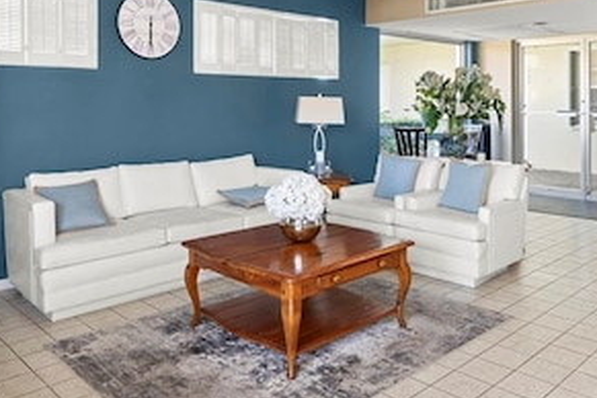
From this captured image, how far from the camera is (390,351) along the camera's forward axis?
124 inches

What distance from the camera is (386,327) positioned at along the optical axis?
3.46 meters

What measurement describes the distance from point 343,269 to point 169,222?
62.1 inches

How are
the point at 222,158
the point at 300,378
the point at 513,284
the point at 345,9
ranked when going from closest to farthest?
the point at 300,378
the point at 513,284
the point at 222,158
the point at 345,9

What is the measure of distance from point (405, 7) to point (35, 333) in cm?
493

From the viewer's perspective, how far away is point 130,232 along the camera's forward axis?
3859 millimetres

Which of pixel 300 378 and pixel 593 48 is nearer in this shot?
pixel 300 378

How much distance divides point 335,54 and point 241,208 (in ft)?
8.59

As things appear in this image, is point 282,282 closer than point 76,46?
Yes

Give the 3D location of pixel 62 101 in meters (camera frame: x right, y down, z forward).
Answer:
(-1.82, -0.77, 4.33)

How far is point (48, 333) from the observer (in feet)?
11.2

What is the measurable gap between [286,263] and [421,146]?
5.84m

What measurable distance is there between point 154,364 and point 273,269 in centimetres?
77

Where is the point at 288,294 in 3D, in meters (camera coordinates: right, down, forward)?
(-0.05, 0.45, 2.87)

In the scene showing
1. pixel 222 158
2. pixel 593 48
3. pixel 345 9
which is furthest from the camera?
pixel 593 48

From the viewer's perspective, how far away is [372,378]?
2.86 meters

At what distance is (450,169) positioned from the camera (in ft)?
15.3

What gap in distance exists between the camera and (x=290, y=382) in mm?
2824

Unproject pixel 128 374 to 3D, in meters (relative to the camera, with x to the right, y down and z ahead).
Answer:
(-0.83, 0.84, 2.91)

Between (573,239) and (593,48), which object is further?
(593,48)

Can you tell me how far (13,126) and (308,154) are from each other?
10.2 ft

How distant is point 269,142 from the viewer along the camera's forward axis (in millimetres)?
5870

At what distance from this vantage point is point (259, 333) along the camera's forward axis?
3.11 m
